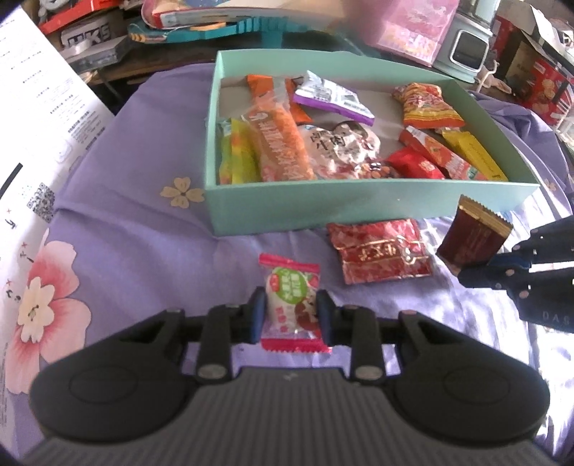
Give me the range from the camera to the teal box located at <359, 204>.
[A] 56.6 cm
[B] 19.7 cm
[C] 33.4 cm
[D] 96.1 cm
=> [B]
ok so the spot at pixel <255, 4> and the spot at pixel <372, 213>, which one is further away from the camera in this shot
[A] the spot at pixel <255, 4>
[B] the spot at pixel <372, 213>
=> [A]
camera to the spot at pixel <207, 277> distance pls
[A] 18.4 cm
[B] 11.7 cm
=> [A]
